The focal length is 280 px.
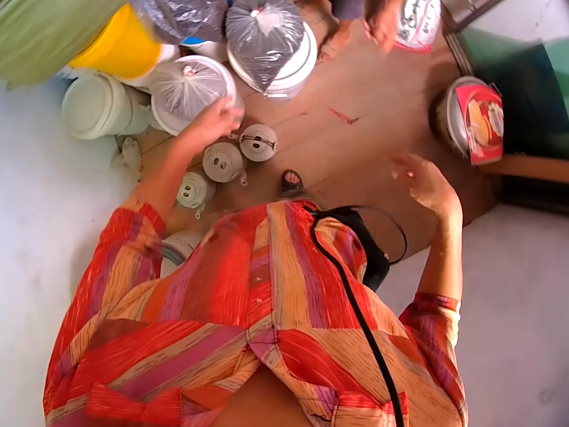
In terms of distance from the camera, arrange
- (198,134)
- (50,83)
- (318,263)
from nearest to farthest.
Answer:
(318,263) → (198,134) → (50,83)

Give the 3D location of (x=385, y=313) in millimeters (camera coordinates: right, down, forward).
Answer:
(103, 99, 248)

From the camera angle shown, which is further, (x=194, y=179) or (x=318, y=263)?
(x=194, y=179)

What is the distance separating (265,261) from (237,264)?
37 mm

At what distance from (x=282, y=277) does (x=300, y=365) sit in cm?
11.3

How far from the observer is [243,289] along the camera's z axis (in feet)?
0.834

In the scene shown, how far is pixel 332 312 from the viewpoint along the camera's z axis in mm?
239

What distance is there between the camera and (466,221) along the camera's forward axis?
51.63 inches

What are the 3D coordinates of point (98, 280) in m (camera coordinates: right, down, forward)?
(-0.202, 0.080, 0.249)

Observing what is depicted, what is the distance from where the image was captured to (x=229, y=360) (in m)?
0.187

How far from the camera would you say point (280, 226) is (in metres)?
0.429

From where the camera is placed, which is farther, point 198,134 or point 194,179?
point 194,179

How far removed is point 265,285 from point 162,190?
22.8 centimetres

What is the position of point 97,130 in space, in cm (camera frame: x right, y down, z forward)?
(-81.0, -36.0, 95.8)

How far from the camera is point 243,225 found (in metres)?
0.448

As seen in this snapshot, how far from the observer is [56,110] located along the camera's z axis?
88.0cm

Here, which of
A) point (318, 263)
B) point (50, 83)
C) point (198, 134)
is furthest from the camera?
point (50, 83)

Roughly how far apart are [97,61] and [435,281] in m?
1.052

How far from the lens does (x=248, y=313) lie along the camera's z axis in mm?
231

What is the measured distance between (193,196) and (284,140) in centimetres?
49.7

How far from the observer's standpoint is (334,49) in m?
1.175

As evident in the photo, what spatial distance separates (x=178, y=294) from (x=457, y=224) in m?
0.390

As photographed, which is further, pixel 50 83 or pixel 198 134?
pixel 50 83
